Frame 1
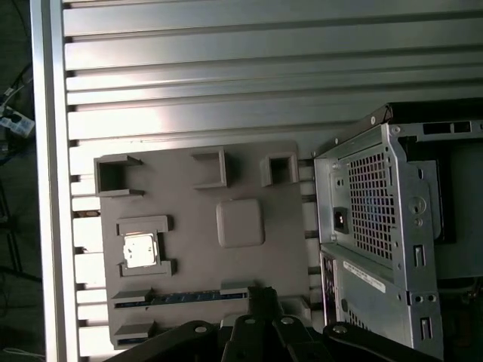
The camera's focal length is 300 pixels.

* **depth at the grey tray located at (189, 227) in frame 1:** 32.4 centimeters
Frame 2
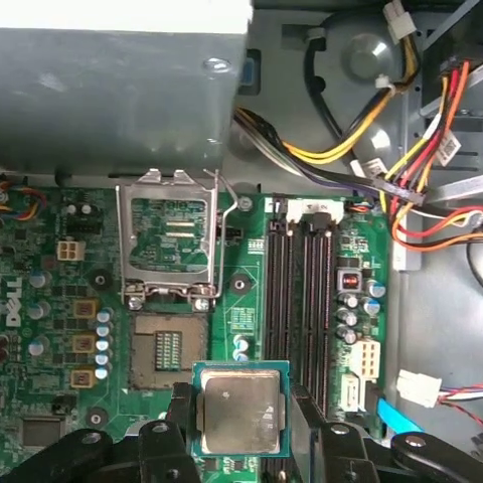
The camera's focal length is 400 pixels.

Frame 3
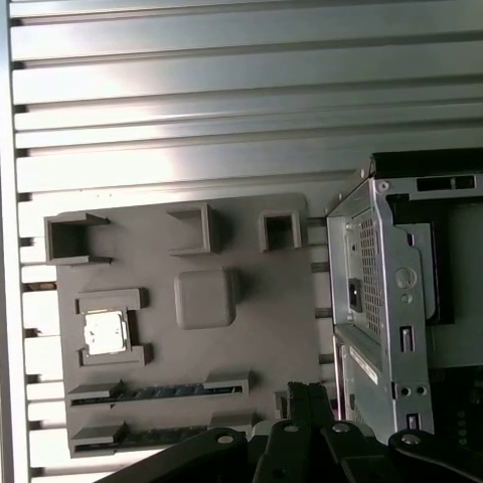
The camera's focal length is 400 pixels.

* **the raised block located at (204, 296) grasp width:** 3.1 centimeters
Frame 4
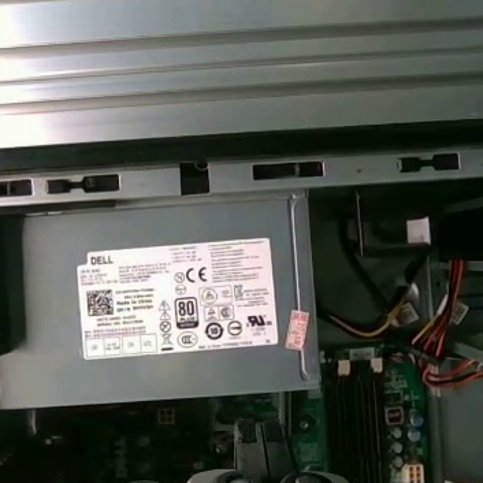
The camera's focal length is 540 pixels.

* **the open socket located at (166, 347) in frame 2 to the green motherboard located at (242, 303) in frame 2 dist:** 4.7 centimeters
